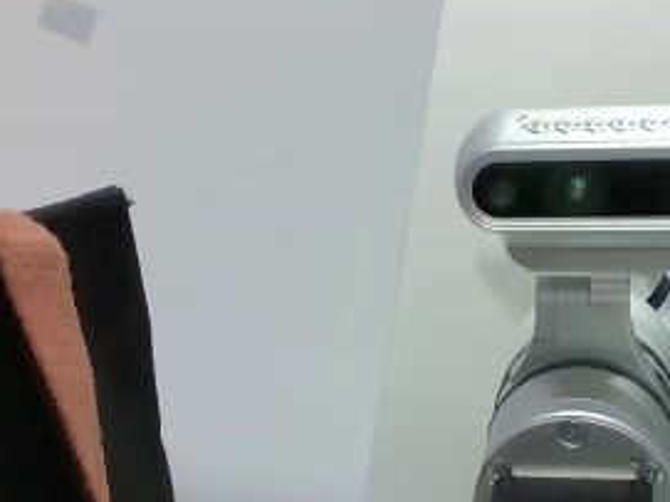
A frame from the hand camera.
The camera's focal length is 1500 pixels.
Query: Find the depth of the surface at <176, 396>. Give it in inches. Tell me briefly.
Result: The range from the camera to the surface at <176, 396> is 36.8 in.
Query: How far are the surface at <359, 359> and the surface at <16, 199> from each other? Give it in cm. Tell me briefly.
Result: The distance of the surface at <359, 359> from the surface at <16, 199> is about 23.2 cm.
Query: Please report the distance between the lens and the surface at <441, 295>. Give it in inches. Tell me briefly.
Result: The distance from the camera to the surface at <441, 295> is 67.7 in.
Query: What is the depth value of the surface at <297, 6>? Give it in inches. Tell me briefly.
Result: From the lens, the surface at <297, 6> is about 35.9 in away.
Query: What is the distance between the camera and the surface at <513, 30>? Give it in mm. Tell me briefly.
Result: The z-distance from the camera to the surface at <513, 30> is 1693 mm.
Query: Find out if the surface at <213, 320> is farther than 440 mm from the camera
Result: yep
